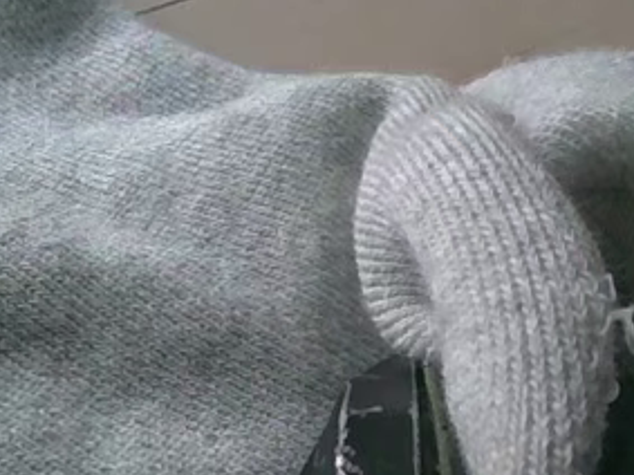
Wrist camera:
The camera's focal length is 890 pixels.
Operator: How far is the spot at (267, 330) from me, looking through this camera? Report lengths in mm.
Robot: about 96 mm
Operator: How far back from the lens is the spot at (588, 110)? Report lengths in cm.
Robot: about 9.0 cm
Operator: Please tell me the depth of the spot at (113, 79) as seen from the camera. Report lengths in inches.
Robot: about 4.9 in
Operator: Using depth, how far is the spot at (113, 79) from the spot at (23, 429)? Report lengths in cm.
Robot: about 5.6 cm
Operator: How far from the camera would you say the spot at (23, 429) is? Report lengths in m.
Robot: about 0.085 m
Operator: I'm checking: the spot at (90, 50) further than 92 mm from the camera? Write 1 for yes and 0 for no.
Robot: 1
